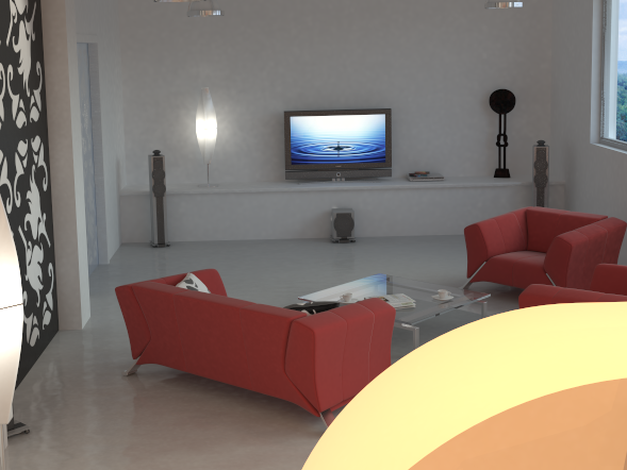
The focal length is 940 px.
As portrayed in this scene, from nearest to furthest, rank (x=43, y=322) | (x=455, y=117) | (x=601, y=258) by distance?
(x=43, y=322) → (x=601, y=258) → (x=455, y=117)

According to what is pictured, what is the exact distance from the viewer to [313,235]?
38.8 feet

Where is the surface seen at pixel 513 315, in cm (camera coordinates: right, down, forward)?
(47, 19, 225)

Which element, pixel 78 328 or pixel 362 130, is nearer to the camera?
pixel 78 328

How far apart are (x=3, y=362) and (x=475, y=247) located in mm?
5164

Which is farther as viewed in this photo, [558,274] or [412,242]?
[412,242]

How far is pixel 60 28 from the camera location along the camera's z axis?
24.9ft

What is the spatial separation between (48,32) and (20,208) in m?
1.66

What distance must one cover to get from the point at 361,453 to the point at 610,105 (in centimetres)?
927

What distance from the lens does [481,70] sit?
12.1m

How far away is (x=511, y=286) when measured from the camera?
9371mm

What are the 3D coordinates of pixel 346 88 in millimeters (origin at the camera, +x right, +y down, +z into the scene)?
(423, -1881, 12081)

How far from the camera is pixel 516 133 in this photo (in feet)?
40.4

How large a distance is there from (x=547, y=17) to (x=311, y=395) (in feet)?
25.7

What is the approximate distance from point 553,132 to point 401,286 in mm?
4912

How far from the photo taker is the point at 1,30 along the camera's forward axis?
638 centimetres

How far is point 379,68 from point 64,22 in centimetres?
534

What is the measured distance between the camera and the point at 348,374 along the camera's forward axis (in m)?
6.08

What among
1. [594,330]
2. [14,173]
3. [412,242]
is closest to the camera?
[594,330]

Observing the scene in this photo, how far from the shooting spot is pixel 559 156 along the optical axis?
473 inches

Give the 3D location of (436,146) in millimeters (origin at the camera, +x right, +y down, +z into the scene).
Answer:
(1593, -1155, 12288)

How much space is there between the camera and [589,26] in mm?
10712

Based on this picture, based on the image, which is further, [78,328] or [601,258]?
[601,258]
